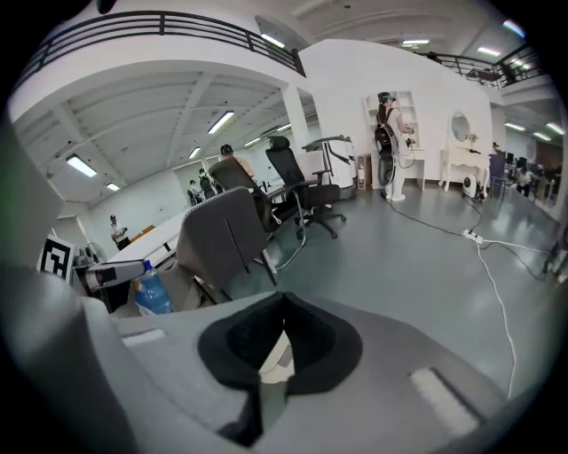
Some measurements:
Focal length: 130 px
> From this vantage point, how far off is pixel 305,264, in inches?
46.3 inches
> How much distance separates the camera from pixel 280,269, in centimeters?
119.2 centimeters
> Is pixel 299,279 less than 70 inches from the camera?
yes
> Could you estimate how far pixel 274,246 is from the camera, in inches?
61.0 inches
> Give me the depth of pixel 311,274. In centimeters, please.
106.5 centimeters
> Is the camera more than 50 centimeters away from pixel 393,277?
yes
